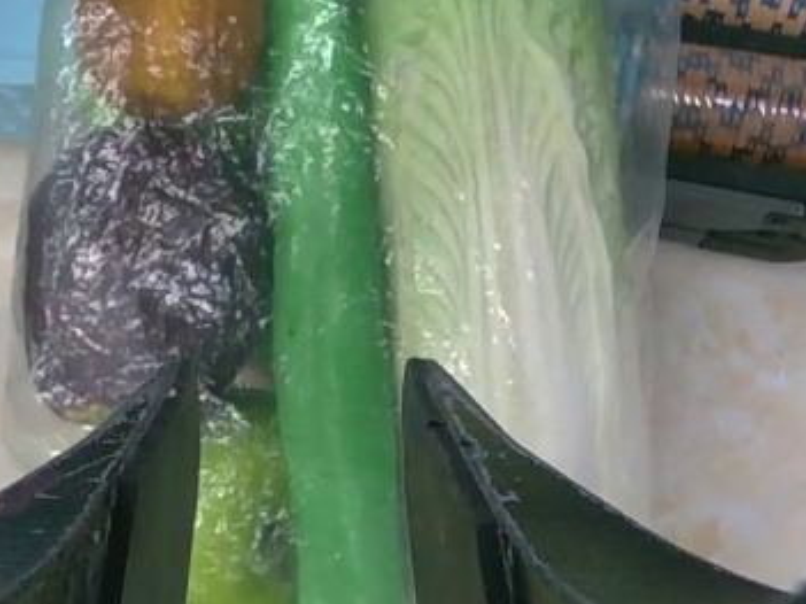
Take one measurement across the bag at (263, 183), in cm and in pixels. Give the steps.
Actual size: about 18.3 cm
Edge pixels: (31, 183), (664, 183)
Apparent size = 664 - 31 = 633 px
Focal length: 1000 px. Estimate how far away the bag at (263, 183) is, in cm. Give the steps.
Depth = focal length * actual size / apparent size = 1000 * 18.3 / 633 = 28.9 cm
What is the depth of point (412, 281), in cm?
26.0
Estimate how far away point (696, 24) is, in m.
0.349
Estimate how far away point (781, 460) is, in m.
0.350
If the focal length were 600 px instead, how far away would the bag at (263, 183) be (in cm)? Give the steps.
Depth = focal length * actual size / apparent size = 600 * 18.3 / 633 = 17.3 cm
